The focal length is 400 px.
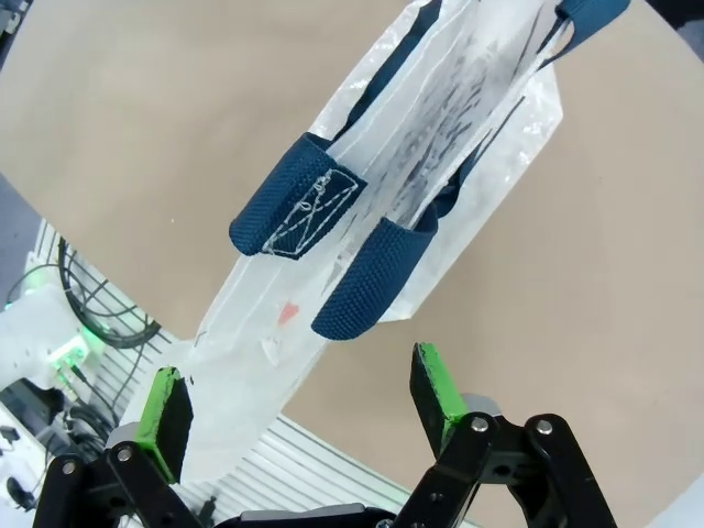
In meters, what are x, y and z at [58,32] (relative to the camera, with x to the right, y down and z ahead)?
(-0.384, -0.313, 0.345)

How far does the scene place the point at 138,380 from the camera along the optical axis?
2.036 ft

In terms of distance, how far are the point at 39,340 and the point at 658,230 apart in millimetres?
877

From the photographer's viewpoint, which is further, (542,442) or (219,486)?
(219,486)

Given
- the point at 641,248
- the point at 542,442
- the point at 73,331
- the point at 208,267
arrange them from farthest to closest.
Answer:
the point at 73,331
the point at 208,267
the point at 641,248
the point at 542,442

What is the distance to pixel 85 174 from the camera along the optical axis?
39.4 cm

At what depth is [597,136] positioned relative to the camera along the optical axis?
1.044 feet

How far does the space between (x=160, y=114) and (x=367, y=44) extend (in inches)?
9.21

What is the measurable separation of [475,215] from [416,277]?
0.082 m

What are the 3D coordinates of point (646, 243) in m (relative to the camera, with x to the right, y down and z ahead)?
(0.299, -0.029, 0.327)

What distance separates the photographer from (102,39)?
0.349 m

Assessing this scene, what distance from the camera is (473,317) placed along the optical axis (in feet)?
1.244

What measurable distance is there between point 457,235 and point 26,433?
1.006 metres

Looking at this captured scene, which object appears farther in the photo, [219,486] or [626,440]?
[219,486]

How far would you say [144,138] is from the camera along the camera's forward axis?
383mm

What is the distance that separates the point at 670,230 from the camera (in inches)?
12.49

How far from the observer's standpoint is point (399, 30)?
0.329 meters
